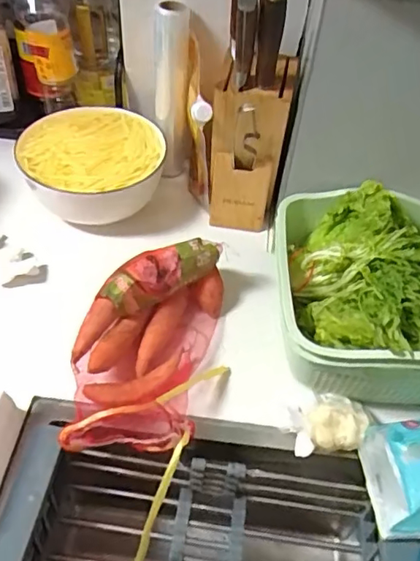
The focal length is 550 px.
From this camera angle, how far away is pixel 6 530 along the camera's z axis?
50.1cm

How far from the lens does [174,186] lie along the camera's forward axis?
84.8cm

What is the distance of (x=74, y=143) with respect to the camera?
0.739 meters

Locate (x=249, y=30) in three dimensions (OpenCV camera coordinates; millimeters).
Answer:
(41, -259, 559)

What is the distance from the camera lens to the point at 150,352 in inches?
23.63

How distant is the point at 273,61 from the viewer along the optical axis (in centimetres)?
60.5

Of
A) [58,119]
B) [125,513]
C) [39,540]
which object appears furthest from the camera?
[58,119]

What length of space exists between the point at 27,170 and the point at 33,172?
0.016 metres

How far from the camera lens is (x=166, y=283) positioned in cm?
62.3

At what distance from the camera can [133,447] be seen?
1.919 feet

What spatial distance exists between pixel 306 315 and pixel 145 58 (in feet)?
1.524

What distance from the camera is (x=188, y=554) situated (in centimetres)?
56.9

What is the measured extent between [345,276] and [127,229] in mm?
337

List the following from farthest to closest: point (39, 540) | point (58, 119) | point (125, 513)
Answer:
point (58, 119) > point (125, 513) > point (39, 540)

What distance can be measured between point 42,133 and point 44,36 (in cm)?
14.7

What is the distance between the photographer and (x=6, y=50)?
0.818 m

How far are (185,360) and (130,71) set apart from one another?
1.492ft

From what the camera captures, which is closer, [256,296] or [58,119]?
[256,296]

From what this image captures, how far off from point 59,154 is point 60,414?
332mm

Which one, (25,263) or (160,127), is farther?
(160,127)

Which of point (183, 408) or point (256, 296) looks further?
point (256, 296)

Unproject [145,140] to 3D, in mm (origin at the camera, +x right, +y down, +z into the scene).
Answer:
(-90, -196, 758)

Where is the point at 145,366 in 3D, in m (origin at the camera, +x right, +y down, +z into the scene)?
(-0.070, 0.092, 0.601)
